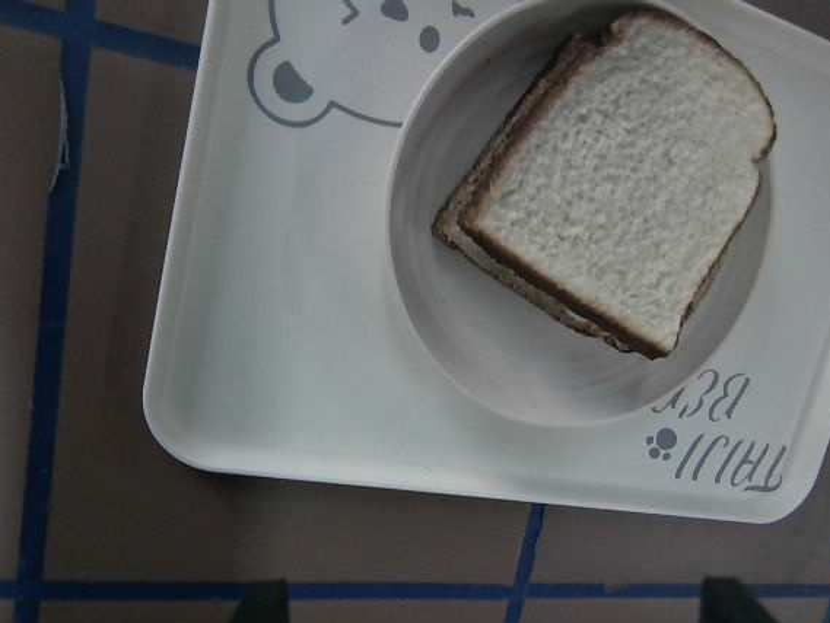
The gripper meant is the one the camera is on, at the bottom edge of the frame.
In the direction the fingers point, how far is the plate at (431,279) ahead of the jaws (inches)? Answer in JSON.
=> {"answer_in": 6.3}
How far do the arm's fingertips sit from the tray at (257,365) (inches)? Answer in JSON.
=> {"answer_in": 7.1}
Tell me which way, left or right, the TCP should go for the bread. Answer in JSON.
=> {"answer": "right"}
